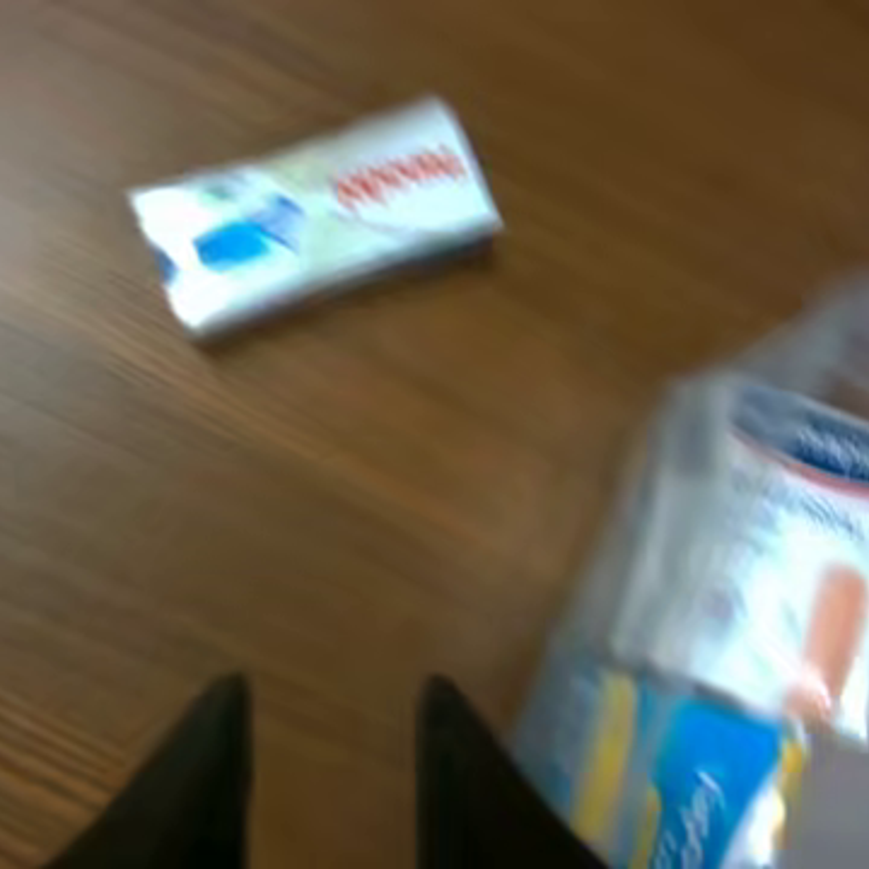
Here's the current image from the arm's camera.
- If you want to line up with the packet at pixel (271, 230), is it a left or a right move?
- Left
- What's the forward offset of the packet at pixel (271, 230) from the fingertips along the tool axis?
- 8.1 in
